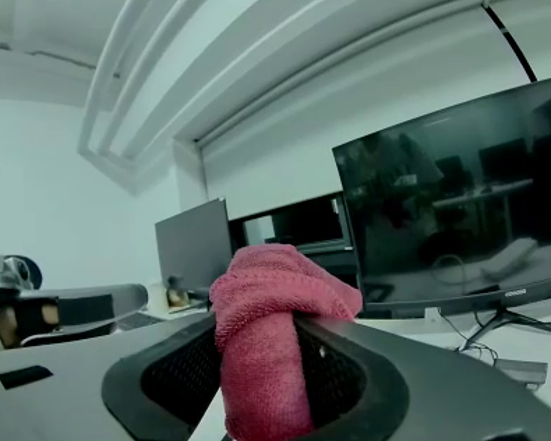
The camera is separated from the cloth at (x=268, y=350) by 83 mm.
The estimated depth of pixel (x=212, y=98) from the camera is 961 mm.
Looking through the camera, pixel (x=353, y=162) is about 411 mm away.
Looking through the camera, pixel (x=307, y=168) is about 920 mm away.
